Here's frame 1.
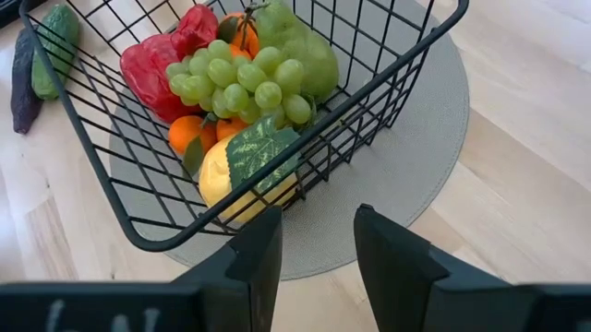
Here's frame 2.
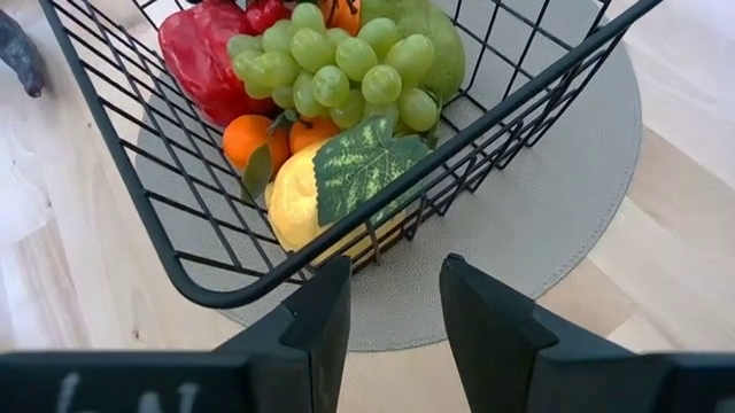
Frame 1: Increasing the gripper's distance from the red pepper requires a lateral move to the right.
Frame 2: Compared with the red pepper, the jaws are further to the right in the image.
